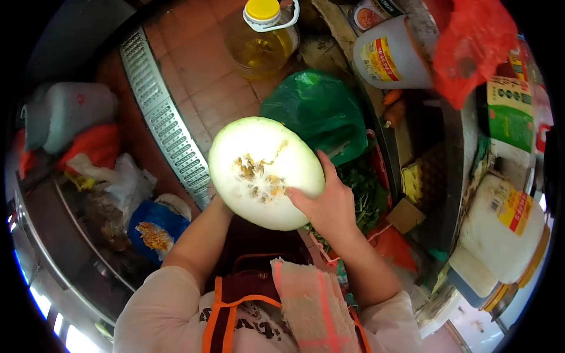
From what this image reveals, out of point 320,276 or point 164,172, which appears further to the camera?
point 164,172

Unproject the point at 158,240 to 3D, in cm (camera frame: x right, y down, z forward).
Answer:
(-61.2, 34.6, 70.0)

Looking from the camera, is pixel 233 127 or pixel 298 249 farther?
pixel 298 249

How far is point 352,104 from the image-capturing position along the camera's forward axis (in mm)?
430

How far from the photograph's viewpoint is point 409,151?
520 millimetres

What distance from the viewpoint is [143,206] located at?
2.160ft

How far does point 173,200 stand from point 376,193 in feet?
3.297

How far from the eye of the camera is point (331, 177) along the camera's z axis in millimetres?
248

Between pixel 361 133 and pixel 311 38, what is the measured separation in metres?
0.549

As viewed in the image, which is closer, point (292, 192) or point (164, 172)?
point (292, 192)

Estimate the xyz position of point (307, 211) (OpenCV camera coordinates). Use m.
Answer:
(0.036, 0.055, 0.246)

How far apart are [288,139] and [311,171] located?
56 millimetres

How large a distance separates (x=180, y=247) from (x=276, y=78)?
0.795m

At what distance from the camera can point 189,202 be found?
976mm

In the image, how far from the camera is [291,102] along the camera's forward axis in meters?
0.590

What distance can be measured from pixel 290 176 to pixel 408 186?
0.513 metres

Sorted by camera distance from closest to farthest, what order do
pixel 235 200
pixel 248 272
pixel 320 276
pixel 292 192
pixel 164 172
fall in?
pixel 320 276
pixel 292 192
pixel 235 200
pixel 248 272
pixel 164 172

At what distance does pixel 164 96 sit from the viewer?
0.773 m

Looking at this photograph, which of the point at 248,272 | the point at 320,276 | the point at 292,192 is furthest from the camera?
the point at 248,272

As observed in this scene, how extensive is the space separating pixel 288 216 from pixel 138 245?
946 mm

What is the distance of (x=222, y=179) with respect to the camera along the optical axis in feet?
1.026

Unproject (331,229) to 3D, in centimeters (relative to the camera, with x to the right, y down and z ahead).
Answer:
(6.6, 7.7, 22.7)

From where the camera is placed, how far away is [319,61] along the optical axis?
668 mm
